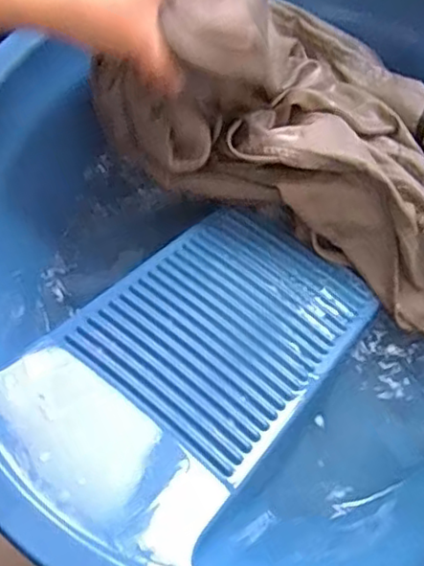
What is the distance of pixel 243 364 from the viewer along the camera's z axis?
448mm

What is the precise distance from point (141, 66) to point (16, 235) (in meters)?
0.176

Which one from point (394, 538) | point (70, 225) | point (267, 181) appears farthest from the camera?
point (70, 225)

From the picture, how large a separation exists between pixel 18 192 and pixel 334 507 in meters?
0.326

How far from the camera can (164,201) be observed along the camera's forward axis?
0.553m

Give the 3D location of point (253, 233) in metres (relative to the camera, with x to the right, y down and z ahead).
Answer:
(0.033, -0.041, 0.520)

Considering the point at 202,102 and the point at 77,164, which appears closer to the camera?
the point at 202,102

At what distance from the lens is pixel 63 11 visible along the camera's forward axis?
357 mm

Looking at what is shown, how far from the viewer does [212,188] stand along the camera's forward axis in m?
0.504

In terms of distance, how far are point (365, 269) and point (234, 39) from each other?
0.208 m

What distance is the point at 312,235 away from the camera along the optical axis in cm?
51.2

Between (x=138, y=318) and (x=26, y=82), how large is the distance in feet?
0.648

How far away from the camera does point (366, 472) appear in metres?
0.472

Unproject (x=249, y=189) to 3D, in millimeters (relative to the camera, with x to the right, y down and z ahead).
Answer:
(29, -74, 500)

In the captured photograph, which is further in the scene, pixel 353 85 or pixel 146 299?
pixel 353 85

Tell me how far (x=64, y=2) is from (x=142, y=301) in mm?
201

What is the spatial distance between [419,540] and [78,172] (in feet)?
1.246

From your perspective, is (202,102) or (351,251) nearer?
(202,102)

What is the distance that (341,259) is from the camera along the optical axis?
1.691 ft

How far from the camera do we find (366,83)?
20.55 inches

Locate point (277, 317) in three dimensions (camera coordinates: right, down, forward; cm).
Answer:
(4.9, 2.5, 48.1)

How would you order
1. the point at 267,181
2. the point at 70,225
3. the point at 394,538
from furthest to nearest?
the point at 70,225 > the point at 267,181 > the point at 394,538

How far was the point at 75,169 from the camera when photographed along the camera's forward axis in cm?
53.9
